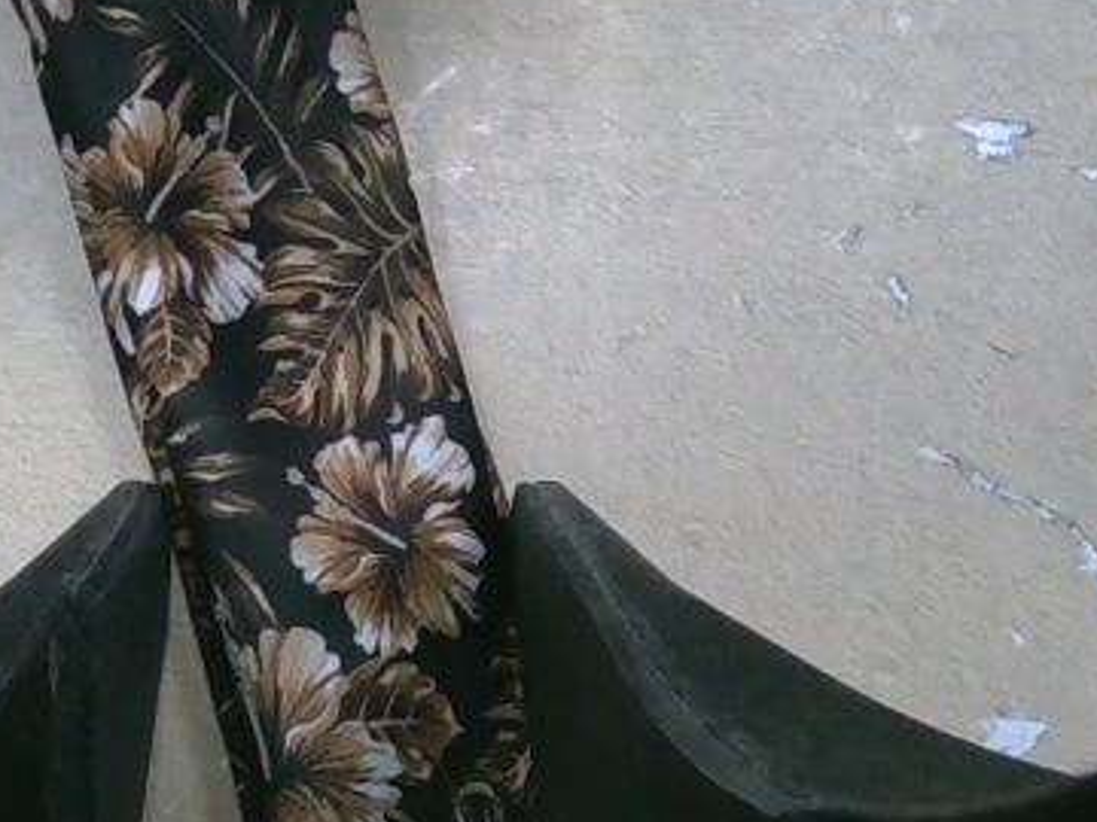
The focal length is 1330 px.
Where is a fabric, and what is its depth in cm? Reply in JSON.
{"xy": [217, 105], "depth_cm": 14.4}
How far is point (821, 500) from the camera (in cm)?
15.4
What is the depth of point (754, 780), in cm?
6.7
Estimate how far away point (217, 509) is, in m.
0.14
